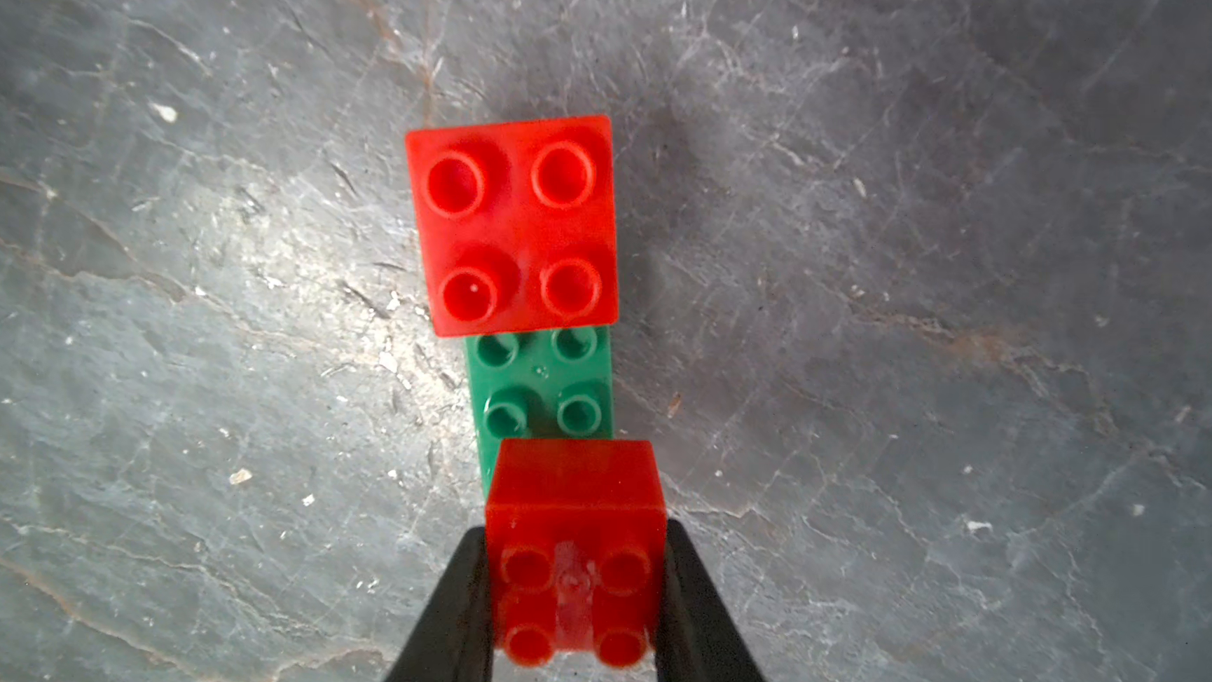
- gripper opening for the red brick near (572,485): 3 centimeters
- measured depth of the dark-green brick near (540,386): 10 centimeters
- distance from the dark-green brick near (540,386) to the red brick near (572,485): 2 centimeters
